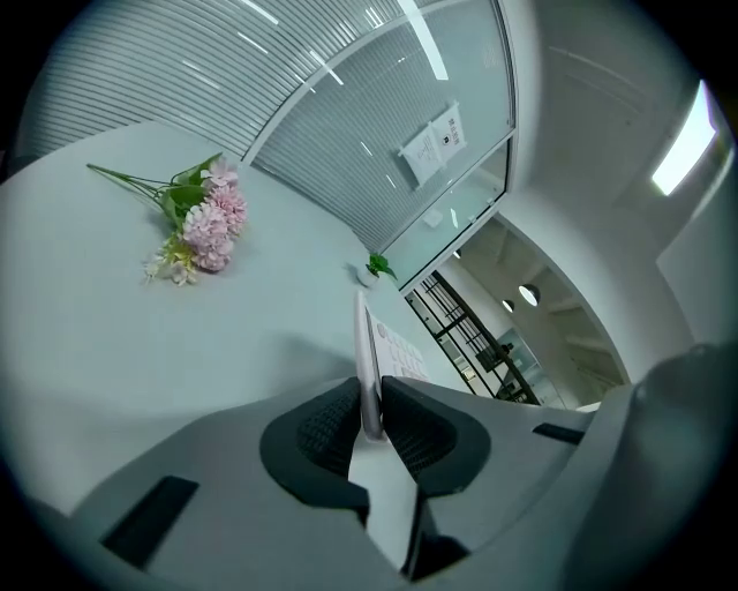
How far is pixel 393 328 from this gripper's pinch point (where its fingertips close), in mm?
345

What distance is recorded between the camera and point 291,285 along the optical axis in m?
0.27

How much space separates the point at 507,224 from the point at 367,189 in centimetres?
233.6

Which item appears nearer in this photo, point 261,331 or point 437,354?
point 261,331

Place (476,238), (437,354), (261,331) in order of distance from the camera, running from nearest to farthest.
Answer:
(261,331), (437,354), (476,238)

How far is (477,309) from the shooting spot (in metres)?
5.45

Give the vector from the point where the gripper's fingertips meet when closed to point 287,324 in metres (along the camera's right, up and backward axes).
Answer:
(-0.111, 0.016, -0.101)

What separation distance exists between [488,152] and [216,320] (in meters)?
1.95

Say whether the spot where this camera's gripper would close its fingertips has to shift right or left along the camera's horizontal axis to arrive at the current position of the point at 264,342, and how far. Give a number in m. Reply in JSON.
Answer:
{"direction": "left", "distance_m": 0.120}

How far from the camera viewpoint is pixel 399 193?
3.517 feet

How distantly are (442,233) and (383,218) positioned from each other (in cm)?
113.0

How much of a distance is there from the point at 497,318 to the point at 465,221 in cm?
478.4

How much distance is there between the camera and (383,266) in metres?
0.48

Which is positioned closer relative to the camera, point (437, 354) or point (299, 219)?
point (299, 219)

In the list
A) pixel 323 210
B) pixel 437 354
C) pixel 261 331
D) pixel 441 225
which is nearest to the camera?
pixel 261 331

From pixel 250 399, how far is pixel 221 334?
6.9cm

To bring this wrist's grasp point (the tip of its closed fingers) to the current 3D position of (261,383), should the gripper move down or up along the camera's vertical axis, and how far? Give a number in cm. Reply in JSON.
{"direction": "down", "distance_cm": 2.8}

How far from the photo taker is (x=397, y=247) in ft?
5.13

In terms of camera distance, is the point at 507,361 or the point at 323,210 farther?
the point at 507,361

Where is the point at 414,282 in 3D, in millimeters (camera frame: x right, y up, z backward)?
(654, 194, -2408)

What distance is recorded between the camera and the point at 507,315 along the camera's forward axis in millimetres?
4972

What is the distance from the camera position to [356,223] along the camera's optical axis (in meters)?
1.11

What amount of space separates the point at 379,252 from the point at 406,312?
96.5 centimetres

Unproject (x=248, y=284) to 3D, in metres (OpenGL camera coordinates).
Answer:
(-0.157, 0.015, -0.202)

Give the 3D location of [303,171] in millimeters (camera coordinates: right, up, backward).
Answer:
(-300, 582, -685)

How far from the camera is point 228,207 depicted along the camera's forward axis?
15.3 centimetres

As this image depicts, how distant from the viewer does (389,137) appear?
0.72 meters
